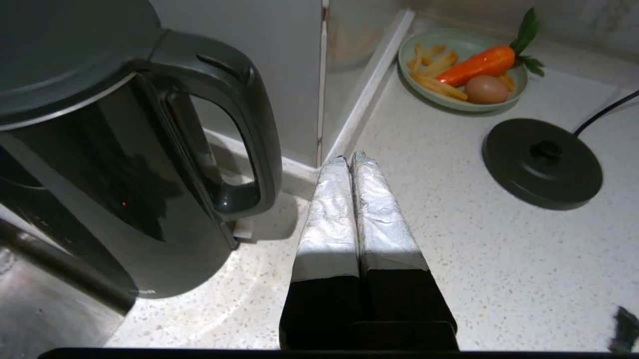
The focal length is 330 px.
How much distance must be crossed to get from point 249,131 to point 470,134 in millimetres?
364

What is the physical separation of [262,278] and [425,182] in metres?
0.224

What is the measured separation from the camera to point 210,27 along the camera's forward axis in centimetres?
25.4

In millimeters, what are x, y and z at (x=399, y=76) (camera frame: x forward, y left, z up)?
(517, -126, 173)

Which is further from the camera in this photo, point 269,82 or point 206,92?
point 269,82

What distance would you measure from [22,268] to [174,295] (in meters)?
0.384

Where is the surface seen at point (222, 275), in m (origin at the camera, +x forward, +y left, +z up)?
(0.327, 0.098, -0.091)

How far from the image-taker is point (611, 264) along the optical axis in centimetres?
34.6

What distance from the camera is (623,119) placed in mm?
481

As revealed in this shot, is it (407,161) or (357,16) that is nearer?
(357,16)

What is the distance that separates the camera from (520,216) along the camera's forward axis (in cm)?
37.8

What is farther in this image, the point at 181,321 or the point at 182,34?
the point at 181,321

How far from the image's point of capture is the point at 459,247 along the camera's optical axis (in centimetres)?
35.2

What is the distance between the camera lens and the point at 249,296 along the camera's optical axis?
316 millimetres

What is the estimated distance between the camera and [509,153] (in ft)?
1.357

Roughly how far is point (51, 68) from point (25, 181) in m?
0.061

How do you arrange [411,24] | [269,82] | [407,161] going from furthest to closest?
[411,24], [407,161], [269,82]

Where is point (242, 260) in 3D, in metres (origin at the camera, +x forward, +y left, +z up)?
(0.336, 0.080, -0.078)

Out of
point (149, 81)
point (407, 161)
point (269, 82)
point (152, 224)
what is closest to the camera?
point (149, 81)

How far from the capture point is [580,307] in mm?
318

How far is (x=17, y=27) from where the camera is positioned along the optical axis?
0.539ft

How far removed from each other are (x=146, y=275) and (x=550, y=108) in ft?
1.879

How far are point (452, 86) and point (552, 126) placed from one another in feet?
0.475
